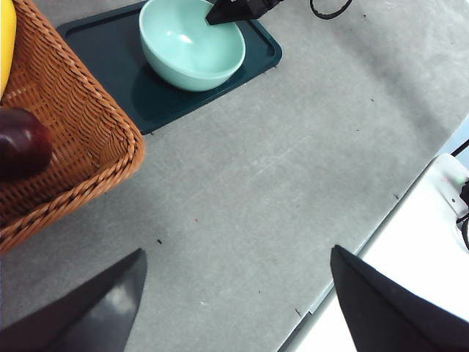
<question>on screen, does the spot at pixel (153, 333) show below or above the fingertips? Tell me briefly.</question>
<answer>The spot at pixel (153, 333) appears below the fingertips in the image.</answer>
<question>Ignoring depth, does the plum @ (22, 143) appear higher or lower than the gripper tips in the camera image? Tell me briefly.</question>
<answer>The plum @ (22, 143) is higher in the camera image.</answer>
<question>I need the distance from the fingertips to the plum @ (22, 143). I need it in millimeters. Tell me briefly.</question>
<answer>Roughly 223 mm.</answer>
